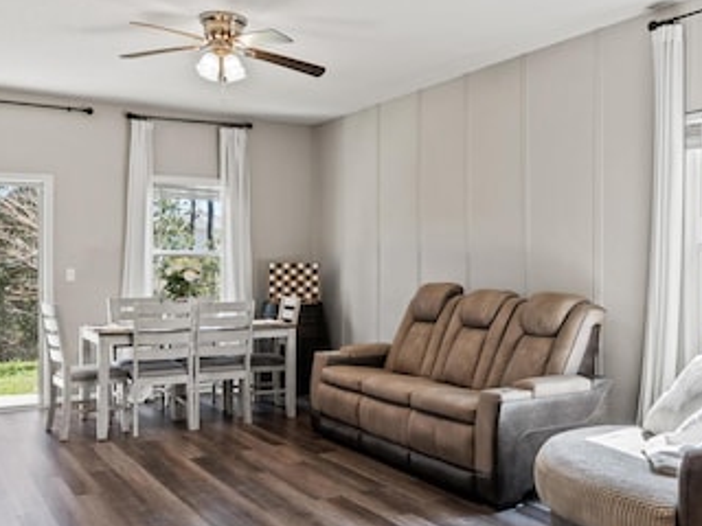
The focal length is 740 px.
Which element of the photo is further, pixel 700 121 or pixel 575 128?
pixel 575 128

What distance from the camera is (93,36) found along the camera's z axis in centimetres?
487

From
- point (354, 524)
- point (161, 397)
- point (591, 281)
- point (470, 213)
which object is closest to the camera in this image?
point (354, 524)

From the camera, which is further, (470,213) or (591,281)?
(470,213)

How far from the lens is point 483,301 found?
16.4 ft

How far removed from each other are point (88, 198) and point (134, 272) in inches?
31.1

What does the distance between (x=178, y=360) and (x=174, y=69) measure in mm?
2265

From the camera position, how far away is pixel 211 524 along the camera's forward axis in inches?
145

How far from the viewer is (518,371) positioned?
14.5 feet

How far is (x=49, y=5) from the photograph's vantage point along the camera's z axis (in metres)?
4.31

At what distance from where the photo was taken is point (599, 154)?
4486mm

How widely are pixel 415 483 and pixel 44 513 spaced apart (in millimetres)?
1957

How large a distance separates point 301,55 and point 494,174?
165 cm

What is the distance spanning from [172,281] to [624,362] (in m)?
3.69

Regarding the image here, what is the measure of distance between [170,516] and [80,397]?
11.6ft

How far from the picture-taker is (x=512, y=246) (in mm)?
5213

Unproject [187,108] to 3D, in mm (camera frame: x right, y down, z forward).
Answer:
(-1558, -1497, 7238)

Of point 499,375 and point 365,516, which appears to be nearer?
point 365,516

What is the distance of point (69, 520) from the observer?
378 centimetres

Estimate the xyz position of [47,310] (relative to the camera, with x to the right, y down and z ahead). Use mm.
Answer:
(-2324, 359, 5912)

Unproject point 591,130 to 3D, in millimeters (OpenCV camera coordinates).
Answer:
(1530, -844, 4555)

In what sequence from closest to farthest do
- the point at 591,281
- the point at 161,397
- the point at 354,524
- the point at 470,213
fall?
the point at 354,524 → the point at 591,281 → the point at 470,213 → the point at 161,397

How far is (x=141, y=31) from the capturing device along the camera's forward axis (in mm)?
4768
